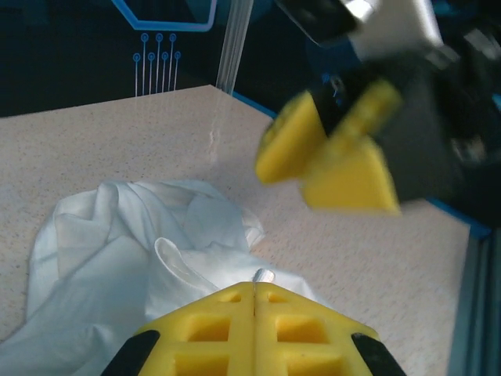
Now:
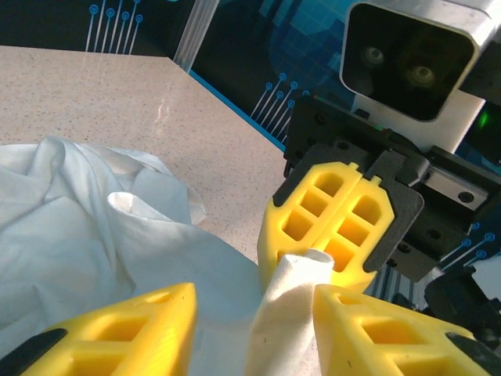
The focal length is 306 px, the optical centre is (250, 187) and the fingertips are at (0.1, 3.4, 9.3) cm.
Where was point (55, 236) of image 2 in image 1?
[116, 274]
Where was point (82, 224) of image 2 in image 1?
[140, 260]
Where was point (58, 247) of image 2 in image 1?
[119, 286]
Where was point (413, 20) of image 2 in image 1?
out of view
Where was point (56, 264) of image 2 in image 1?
[119, 302]
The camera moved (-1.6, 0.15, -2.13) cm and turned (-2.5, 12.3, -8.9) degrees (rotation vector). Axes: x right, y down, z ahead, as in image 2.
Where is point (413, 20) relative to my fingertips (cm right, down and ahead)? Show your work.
In image 1: out of view, so can't triangulate
Depth by eye ~ 9.8 cm
Right of the camera = (x - centre x) * depth / focal length = (413 - 250) * 9.8 / 306 = 5.2 cm
Down from the camera = (y - centre y) * depth / focal length = (20 - 187) * 9.8 / 306 = -5.3 cm
Offset = (right, down, depth) - fingertips = (5.2, -5.3, 9.8) - (0.1, 3.4, 9.3) = (5.1, -8.7, 0.5) cm
If I closed now, would that point be between the fingertips? no
